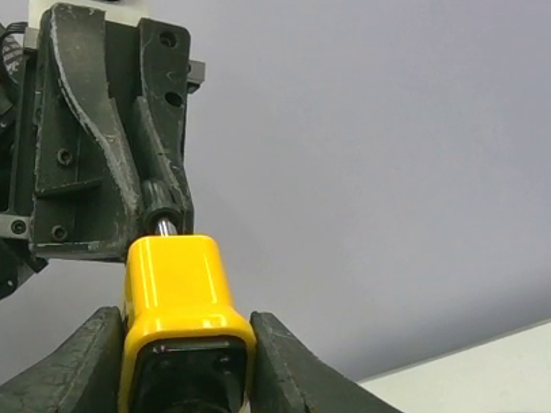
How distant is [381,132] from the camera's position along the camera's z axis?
0.769 meters

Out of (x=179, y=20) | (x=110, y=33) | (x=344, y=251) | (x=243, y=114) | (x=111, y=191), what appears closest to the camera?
(x=111, y=191)

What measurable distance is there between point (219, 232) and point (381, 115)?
9.78 inches

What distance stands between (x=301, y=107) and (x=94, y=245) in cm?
56.9

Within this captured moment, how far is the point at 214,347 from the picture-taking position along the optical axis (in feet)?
0.384

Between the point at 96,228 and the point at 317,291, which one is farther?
the point at 317,291

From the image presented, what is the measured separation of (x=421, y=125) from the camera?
0.778 metres

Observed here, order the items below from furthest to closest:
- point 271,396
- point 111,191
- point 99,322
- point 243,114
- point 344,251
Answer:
1. point 344,251
2. point 243,114
3. point 111,191
4. point 99,322
5. point 271,396

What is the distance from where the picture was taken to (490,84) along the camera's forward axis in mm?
777

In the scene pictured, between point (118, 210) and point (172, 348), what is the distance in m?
0.071

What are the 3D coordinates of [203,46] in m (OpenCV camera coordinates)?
(-0.084, -0.182, 0.684)

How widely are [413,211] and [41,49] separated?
0.656m

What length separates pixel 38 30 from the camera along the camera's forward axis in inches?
9.24

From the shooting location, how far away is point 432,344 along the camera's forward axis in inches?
35.98

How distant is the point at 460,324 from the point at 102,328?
86.1 cm

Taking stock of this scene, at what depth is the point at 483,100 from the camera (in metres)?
0.784

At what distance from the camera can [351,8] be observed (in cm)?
70.5

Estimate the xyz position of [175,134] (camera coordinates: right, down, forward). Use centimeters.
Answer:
(-3.6, -2.5, 20.8)

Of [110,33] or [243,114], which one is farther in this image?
[243,114]

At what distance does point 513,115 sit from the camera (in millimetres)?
800

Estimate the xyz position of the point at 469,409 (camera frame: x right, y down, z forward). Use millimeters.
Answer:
(245, 260, 768)

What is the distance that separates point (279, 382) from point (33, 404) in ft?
0.130

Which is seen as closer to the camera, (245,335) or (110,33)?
(245,335)
